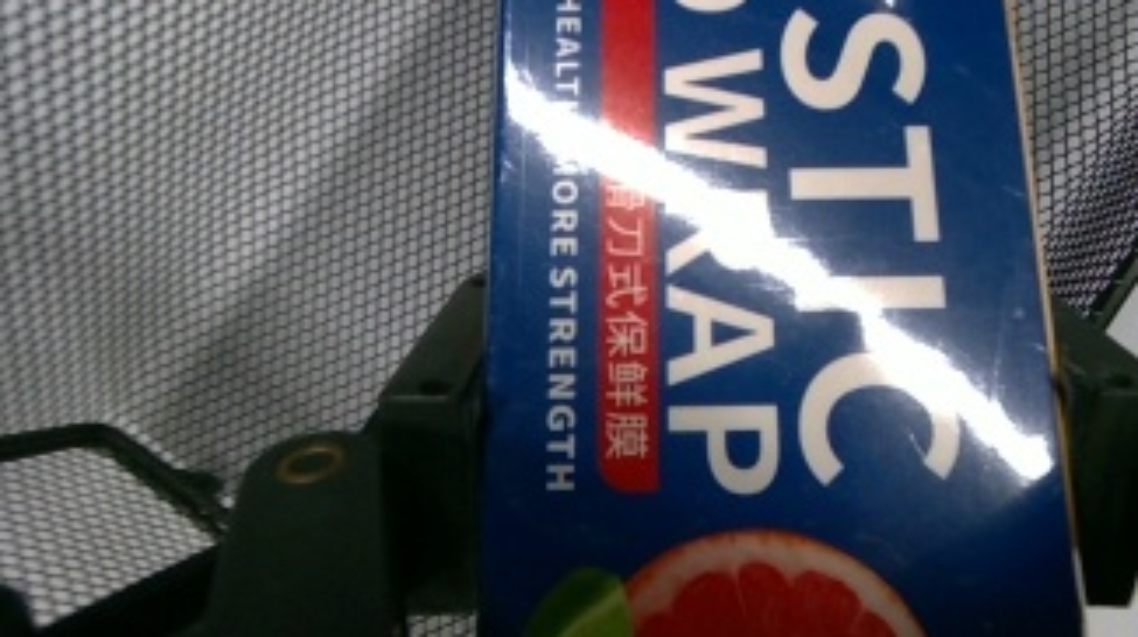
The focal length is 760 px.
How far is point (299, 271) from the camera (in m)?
0.206
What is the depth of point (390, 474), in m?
0.070
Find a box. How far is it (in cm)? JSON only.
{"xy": [779, 155], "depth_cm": 7.6}
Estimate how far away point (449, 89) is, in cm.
20.6
